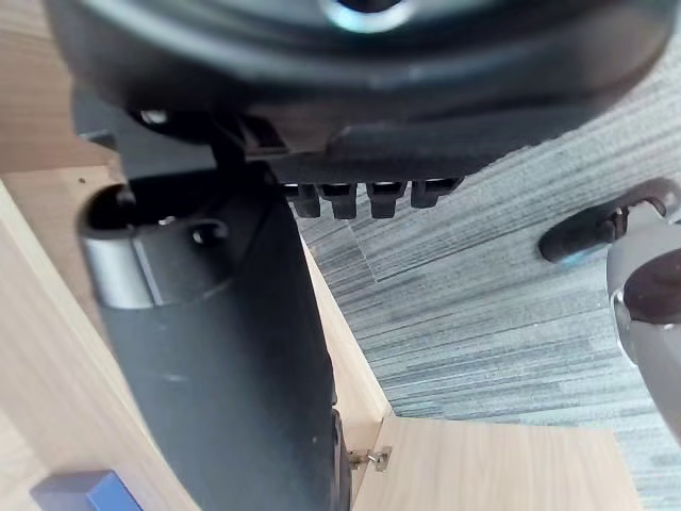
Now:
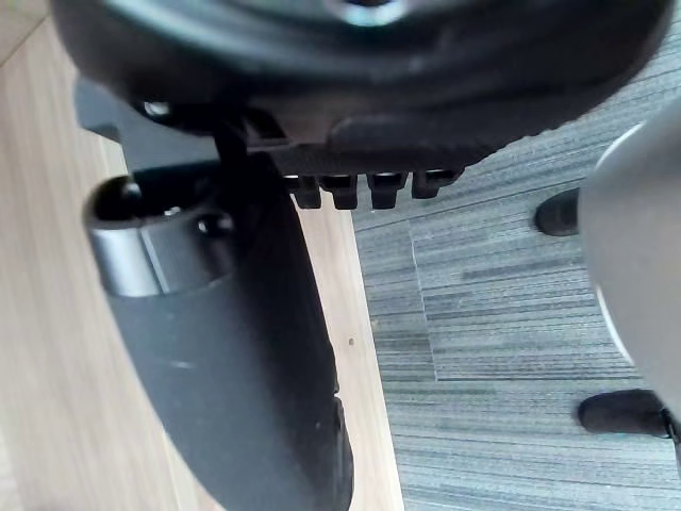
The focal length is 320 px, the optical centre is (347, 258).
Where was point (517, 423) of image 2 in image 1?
[448, 295]
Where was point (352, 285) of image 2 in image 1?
hidden
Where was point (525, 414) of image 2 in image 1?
[452, 286]
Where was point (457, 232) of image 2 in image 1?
hidden
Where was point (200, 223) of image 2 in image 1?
on the gripper
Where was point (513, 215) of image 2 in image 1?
hidden
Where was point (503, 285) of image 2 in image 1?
hidden
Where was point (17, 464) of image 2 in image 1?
[24, 436]
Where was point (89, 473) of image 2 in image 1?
[64, 411]
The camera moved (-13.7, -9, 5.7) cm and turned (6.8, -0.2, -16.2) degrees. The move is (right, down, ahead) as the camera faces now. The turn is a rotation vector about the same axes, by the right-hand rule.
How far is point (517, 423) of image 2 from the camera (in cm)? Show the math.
Same point in image 1: (448, 295)
Lens distortion: small
Without the rotation = (448, 295) rotated by (-6.8, 0.2, 16.2) degrees = (432, 362)
Disparity in x = 432 - 517 = -85 px
Pixels from centre = 432 - 347 = 85 px
Depth = (focal length · move right - pixels from centre · move ahead) / disparity = (320 · (-13.7) - 85 · 5.7) / (-85) = (-4384 - 484.5) / (-85) = -4868.5 / (-85) = 57.3 cm
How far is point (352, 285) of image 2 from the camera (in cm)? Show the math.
Same point in image 1: hidden, so can't triangulate
Depth ≈ 63.9 cm
